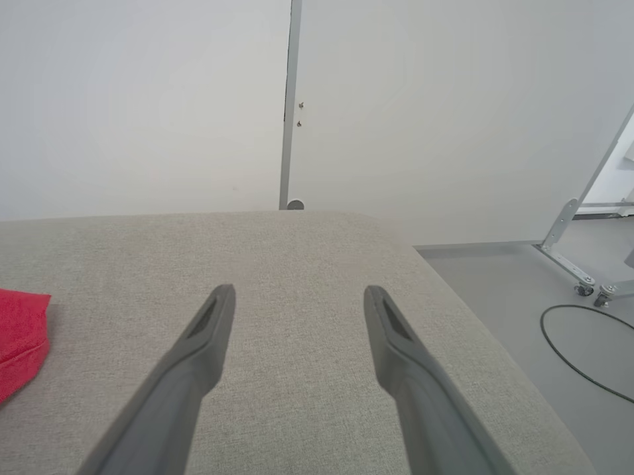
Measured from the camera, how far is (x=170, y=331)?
0.923ft

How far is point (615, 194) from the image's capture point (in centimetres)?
156.3

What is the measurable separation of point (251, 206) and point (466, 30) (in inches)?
23.02

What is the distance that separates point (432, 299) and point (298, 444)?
0.242 metres

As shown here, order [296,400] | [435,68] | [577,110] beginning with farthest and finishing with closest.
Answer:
[577,110] > [435,68] > [296,400]

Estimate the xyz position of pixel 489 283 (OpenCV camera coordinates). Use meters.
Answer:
(0.562, 0.153, 1.088)

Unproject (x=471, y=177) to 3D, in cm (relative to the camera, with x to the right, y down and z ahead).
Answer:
(42.6, -16.5, 93.8)

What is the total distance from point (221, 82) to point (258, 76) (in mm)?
66

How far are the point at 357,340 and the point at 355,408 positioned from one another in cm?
6.9

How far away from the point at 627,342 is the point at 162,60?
1.341m

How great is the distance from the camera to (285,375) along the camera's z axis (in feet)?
0.872

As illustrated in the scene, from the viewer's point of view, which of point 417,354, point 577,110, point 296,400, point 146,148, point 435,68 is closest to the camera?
point 417,354

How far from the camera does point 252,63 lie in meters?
0.589

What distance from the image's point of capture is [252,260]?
391 millimetres

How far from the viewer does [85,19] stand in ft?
1.585

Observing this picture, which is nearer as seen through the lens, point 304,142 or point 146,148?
point 146,148

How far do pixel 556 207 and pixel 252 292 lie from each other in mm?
1169

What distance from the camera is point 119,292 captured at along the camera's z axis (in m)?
0.311

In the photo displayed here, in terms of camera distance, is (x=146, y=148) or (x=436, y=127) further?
(x=436, y=127)

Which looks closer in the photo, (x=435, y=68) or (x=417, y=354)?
(x=417, y=354)

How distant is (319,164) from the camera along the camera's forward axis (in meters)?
0.789

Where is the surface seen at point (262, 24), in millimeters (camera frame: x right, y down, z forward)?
(-91, -357, 563)

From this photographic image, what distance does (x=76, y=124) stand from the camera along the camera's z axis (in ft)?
1.795
